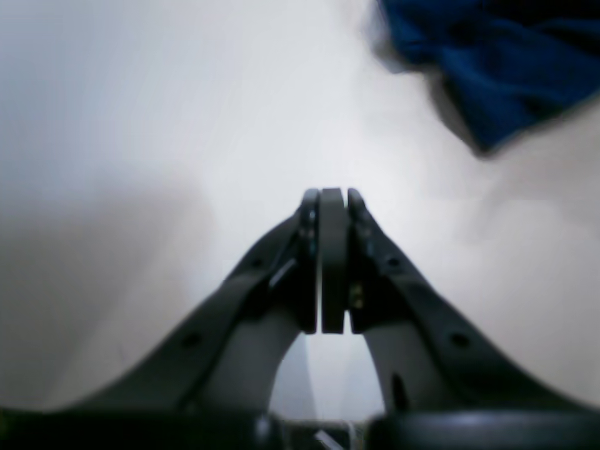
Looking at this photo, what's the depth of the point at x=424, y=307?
The point at x=424, y=307 sits about 6.7 cm away.
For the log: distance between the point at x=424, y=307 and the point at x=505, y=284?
I'd say 13.0 cm.
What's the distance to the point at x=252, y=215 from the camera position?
Maybe 18.8 cm.
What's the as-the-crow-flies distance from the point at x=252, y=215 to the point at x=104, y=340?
About 10.1 cm.
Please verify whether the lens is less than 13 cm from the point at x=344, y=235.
Yep
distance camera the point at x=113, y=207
19.7 cm from the camera.
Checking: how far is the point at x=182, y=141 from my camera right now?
Its depth is about 20.0 cm.
